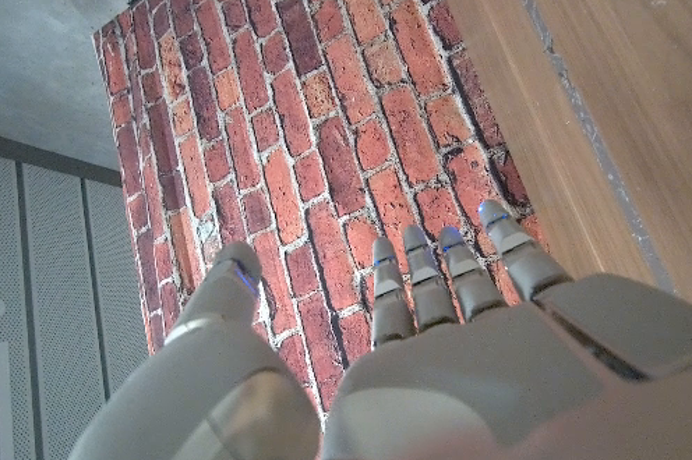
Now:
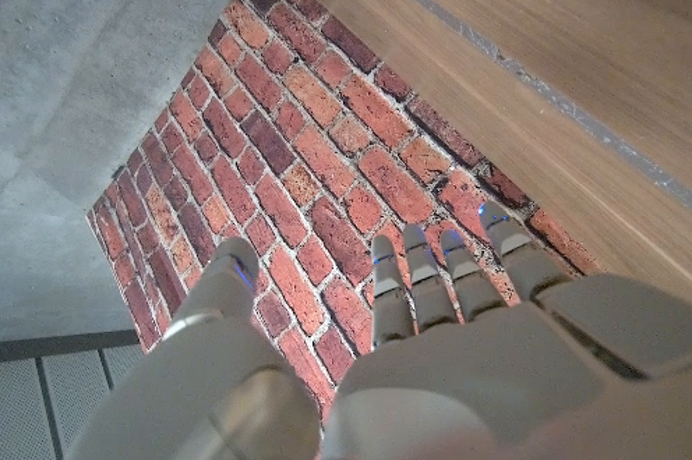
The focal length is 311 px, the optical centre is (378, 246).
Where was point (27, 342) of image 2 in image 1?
[10, 142]
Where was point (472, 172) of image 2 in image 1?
[487, 152]
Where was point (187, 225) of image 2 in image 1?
[195, 89]
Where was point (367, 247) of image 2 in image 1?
[363, 186]
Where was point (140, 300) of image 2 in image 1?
[130, 146]
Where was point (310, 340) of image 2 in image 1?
[283, 249]
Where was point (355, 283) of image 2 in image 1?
[340, 214]
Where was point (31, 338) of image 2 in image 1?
[15, 140]
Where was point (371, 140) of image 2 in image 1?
[403, 77]
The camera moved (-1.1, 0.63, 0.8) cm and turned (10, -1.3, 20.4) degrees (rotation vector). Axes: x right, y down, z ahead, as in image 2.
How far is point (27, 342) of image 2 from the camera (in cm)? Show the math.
Same point in image 1: (10, 142)
Lens distortion: small, but non-square pixels can throw off triangulation
Depth by eye ≈ 117.2 cm
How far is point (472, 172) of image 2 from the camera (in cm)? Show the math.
Same point in image 1: (487, 152)
Lens distortion: small, but non-square pixels can throw off triangulation
Depth by eye ≈ 51.3 cm
